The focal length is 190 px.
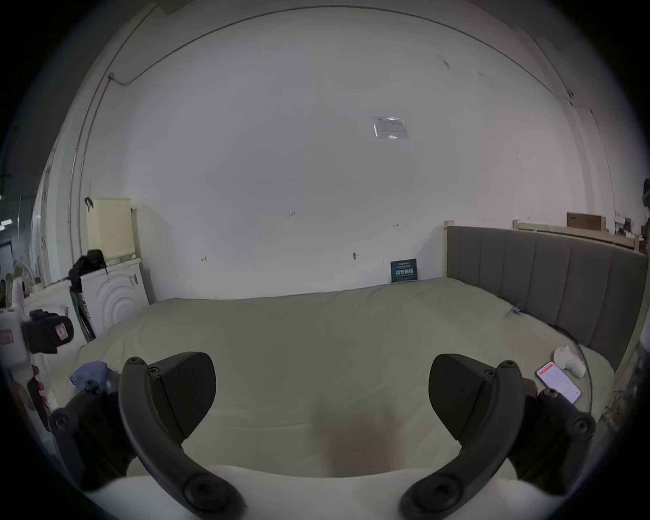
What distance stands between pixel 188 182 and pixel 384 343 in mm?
1429

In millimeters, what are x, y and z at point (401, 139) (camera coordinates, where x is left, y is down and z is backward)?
(-474, -753, -994)

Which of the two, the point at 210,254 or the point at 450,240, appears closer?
the point at 450,240

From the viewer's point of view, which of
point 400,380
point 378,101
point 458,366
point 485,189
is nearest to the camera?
point 458,366

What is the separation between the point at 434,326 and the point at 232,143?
1416 millimetres

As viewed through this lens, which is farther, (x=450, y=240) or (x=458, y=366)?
(x=450, y=240)

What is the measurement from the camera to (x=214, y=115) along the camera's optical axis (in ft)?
3.036

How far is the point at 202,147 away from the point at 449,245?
1.694m

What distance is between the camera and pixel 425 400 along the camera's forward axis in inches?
11.76

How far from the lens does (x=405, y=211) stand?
107.4 cm

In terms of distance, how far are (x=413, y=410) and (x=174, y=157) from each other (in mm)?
1766

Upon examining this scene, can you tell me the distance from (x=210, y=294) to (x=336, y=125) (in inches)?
53.68

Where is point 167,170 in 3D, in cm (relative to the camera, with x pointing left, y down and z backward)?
(114.2, -65.3, -98.4)

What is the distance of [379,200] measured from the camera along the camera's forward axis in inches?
41.87

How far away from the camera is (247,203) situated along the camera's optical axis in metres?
1.054

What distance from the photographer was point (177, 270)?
3.681 feet

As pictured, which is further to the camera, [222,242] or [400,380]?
[222,242]

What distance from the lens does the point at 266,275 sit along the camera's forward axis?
3.710ft

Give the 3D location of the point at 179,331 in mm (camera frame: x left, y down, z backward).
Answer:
(655, 319, -666)

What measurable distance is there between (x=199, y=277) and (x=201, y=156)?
819 mm

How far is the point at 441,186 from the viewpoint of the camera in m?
1.043

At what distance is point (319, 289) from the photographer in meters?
1.150

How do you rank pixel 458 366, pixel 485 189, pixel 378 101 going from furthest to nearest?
pixel 485 189, pixel 378 101, pixel 458 366
